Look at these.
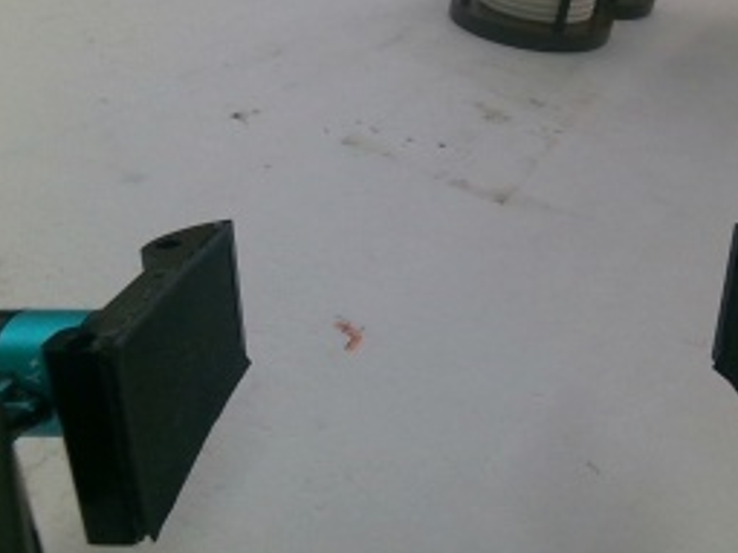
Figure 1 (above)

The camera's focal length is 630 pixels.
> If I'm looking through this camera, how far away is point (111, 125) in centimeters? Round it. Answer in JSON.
{"estimate_cm": 26}
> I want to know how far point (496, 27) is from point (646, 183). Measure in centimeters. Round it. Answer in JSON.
{"estimate_cm": 16}
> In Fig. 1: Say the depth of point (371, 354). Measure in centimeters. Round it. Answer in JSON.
{"estimate_cm": 17}
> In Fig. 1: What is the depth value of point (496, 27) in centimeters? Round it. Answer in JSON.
{"estimate_cm": 37}
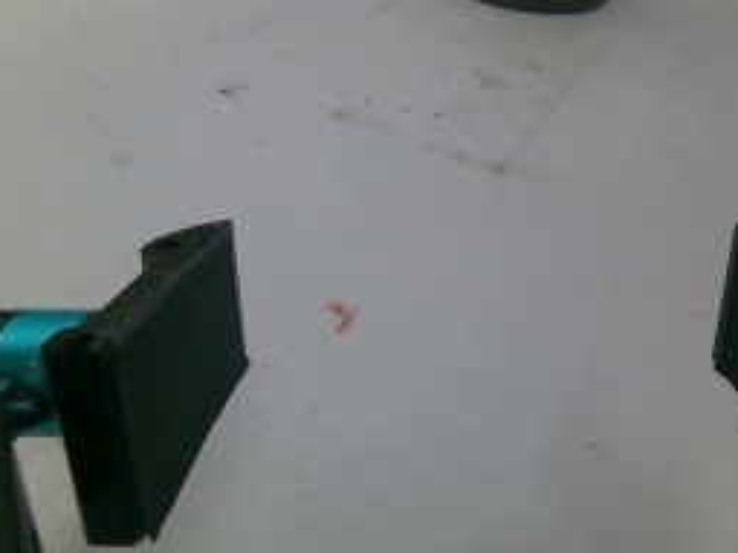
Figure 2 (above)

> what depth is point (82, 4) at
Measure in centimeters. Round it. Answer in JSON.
{"estimate_cm": 33}
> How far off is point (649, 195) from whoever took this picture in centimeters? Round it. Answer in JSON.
{"estimate_cm": 22}
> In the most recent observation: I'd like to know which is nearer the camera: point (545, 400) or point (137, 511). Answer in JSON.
{"estimate": "point (137, 511)"}
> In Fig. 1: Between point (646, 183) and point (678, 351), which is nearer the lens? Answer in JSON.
{"estimate": "point (678, 351)"}
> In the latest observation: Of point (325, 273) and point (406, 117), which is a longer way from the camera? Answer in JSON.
{"estimate": "point (406, 117)"}
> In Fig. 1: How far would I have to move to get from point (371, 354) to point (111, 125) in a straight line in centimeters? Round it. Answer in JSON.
{"estimate_cm": 16}
